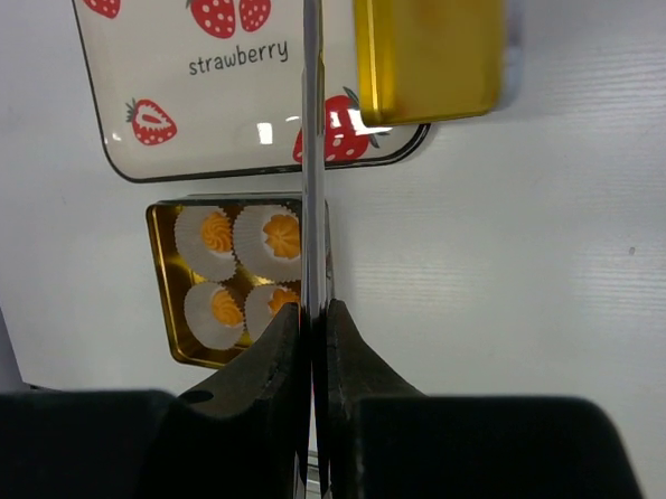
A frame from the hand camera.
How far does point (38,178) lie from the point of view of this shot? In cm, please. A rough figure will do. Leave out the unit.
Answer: 55
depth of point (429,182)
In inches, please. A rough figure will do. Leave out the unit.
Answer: 14
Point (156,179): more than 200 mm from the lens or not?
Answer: Yes
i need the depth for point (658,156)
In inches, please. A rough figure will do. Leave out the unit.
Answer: 12
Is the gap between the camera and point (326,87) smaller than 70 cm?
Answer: Yes
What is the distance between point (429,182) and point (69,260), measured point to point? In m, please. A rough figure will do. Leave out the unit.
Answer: 0.47
